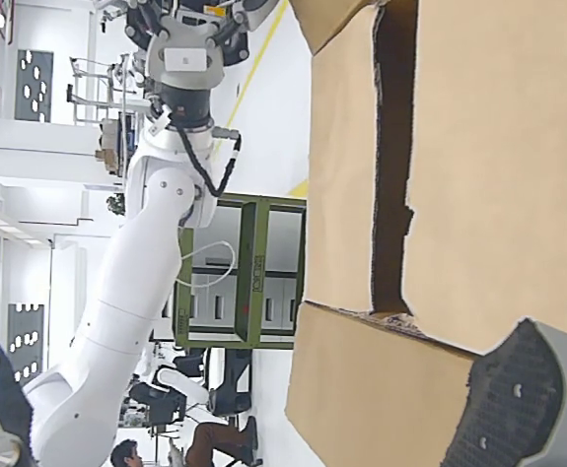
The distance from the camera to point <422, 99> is 28 centimeters.
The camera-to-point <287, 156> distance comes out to 317 centimeters.
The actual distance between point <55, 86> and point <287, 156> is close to 483 centimeters.
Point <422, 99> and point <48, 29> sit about 749 centimeters from each other.
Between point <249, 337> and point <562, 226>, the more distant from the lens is point <249, 337>.
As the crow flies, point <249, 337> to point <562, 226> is 202 centimeters.
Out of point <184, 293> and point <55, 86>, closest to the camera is point <184, 293>.
